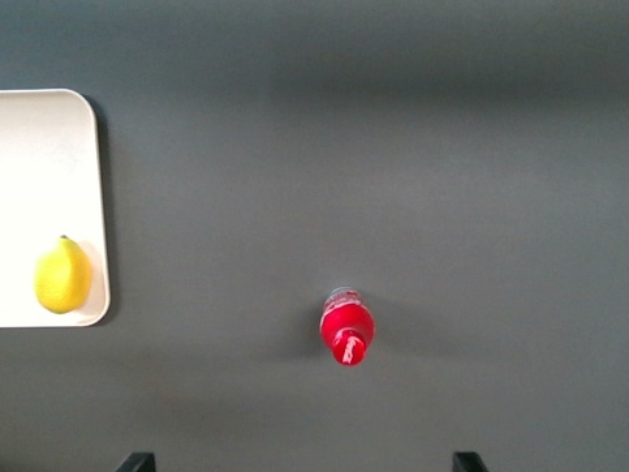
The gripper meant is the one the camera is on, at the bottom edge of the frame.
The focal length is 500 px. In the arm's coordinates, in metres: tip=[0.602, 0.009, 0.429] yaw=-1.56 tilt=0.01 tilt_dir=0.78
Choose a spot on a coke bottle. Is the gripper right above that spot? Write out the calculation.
Coke bottle: pixel (347, 329)
Spot straight below the gripper: (327, 290)
Offset right in the picture ~ 0.019 m
Offset up in the picture ~ -0.012 m
Picture right, in the arm's axes = (cos(yaw), sin(yaw)) = (cos(-1.56), sin(-1.56)) = (0.011, -1.000)
Picture up, in the arm's axes = (-sin(yaw), cos(yaw)) = (1.000, 0.011)
Move = offset right * picture right + offset up * picture up = 0.019 * (0.011, -1.000) + (-0.012) * (1.000, 0.011) = (-0.012, -0.019) m
Goal = tip + move = (0.602, 0.009) + (-0.012, -0.019) = (0.590, -0.010) m
Distance to move = sqrt((-0.012)**2 + (-0.019)**2) = 0.022 m
Lined up (within 0.02 m)? 0.022 >= 0.02, so no
